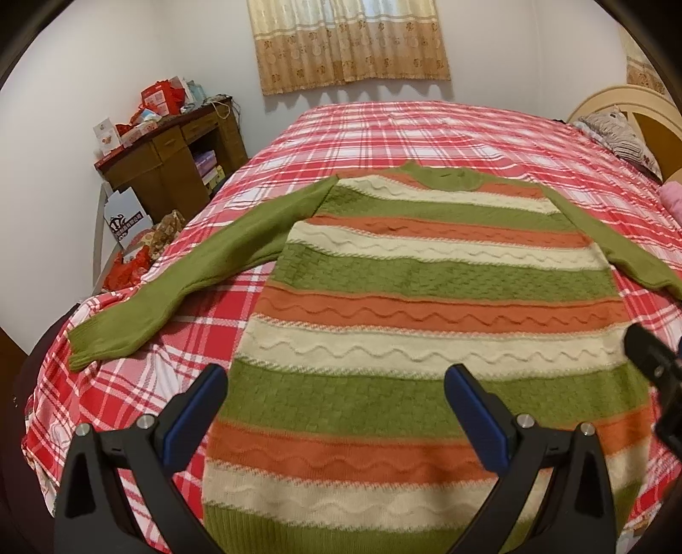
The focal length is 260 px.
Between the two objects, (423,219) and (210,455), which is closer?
(210,455)

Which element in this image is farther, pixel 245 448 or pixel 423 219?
pixel 423 219

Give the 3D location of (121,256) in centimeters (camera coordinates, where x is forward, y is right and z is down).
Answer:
(123.6, -133.3, -21.2)

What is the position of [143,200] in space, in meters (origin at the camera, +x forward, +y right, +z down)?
(1.260, -1.194, -0.568)

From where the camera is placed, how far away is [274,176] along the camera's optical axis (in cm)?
42.9

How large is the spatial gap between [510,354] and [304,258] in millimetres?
199

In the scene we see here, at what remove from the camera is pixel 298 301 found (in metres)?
0.220

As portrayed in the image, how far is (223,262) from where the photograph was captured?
239mm

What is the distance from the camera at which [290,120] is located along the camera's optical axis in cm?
183.6

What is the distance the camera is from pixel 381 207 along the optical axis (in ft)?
1.014

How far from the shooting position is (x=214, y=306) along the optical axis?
0.237 metres

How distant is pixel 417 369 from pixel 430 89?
220.1cm

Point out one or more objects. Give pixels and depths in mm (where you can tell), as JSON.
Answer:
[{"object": "curtain", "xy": [350, 43]}, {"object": "knitted sweater", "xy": [426, 273], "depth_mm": 224}, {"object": "wooden desk", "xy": [171, 158], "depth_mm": 1163}]

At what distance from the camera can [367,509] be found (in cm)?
11.8

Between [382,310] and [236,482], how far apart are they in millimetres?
171

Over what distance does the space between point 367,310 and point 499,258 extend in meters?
0.150

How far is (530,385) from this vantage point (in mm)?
141

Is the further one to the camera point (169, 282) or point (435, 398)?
point (169, 282)
